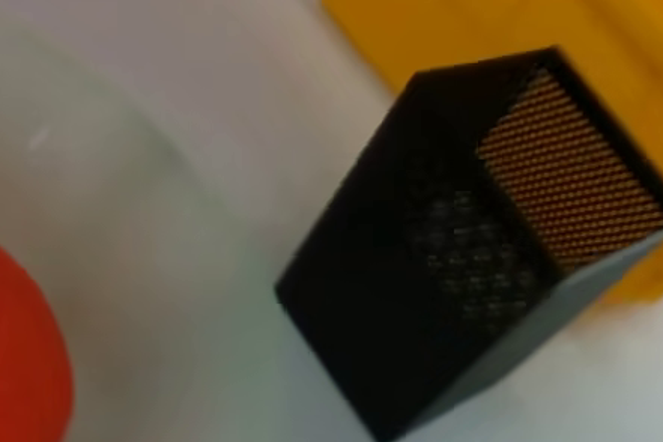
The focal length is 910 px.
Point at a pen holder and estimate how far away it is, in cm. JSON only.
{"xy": [451, 268], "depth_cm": 26.9}
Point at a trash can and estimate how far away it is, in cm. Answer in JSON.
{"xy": [647, 57], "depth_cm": 33.5}
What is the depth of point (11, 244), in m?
0.280
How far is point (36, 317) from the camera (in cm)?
22.9
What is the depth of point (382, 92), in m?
0.432
